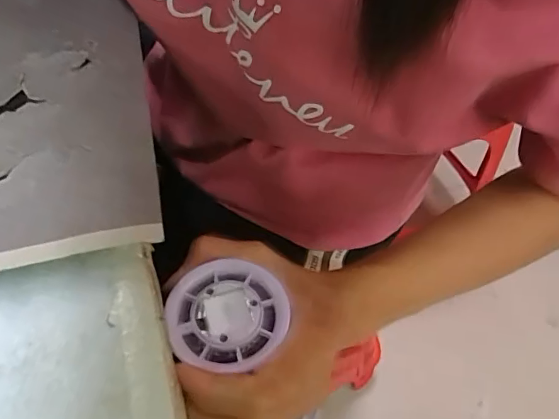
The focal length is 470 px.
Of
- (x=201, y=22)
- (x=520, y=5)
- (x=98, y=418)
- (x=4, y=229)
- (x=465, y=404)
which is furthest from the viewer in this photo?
(x=465, y=404)

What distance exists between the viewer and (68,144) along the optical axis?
0.260 metres

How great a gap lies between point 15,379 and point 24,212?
8.1cm

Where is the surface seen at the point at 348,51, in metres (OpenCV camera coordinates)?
(0.034, -0.077, 0.228)

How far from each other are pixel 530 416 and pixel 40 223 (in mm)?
1021

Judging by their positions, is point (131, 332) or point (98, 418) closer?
point (98, 418)

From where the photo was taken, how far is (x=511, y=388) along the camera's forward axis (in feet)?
3.184

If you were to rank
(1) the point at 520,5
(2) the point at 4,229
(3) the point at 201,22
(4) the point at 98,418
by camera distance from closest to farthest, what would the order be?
1. (4) the point at 98,418
2. (1) the point at 520,5
3. (2) the point at 4,229
4. (3) the point at 201,22

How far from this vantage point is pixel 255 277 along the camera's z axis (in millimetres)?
234

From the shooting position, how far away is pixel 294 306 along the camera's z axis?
8.75 inches

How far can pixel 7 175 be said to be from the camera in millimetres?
241

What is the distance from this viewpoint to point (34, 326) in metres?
0.198

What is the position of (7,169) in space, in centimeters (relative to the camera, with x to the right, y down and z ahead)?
(-14.2, -2.1, 24.4)

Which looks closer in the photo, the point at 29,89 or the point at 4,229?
the point at 4,229

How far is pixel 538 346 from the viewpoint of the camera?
1.027 m

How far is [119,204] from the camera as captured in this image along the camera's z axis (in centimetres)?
22.8

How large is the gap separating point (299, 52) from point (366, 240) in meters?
0.226

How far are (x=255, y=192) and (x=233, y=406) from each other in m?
0.228

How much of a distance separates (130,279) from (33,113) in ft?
0.421

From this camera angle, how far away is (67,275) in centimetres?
21.3

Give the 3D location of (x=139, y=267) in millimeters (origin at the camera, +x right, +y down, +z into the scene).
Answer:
(-66, 27, 221)

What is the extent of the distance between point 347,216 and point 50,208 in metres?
0.252

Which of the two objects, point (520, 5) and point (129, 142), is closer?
point (520, 5)
